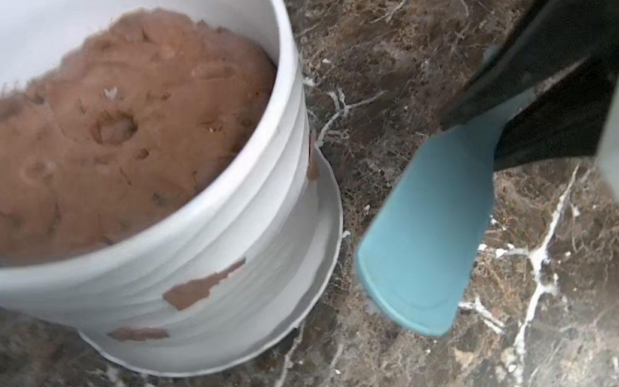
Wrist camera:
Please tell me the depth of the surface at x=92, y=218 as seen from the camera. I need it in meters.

0.220 m

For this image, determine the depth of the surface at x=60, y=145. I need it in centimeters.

25.1 cm

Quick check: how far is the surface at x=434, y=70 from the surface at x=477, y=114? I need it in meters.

0.303 m

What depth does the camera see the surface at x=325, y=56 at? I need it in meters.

0.435 m

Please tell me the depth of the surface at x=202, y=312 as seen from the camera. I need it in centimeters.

22.8 cm

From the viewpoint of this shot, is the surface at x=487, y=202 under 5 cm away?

No

